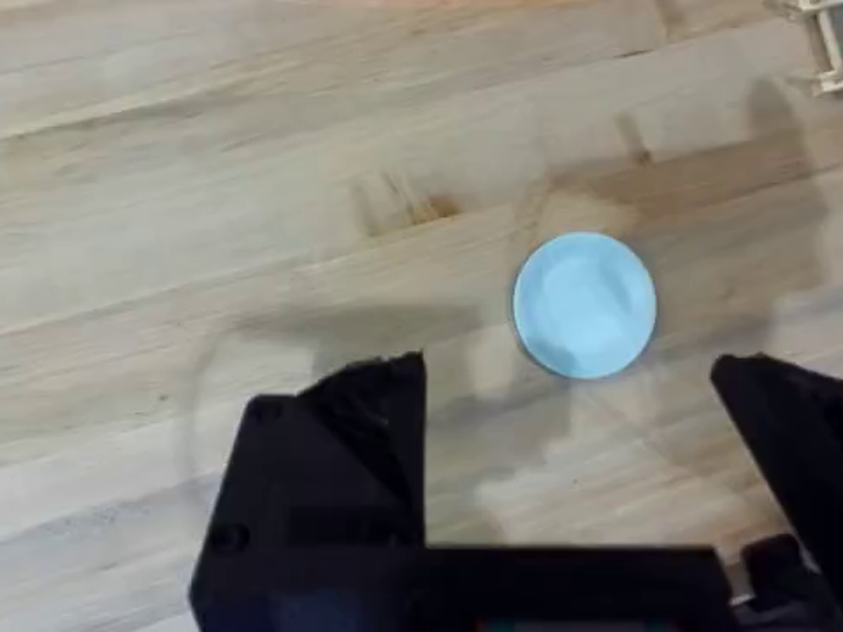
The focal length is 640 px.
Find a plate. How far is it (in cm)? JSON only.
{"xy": [583, 295], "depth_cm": 50.3}
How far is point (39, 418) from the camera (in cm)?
45.8
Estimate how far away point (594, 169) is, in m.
0.513
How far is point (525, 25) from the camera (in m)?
0.512
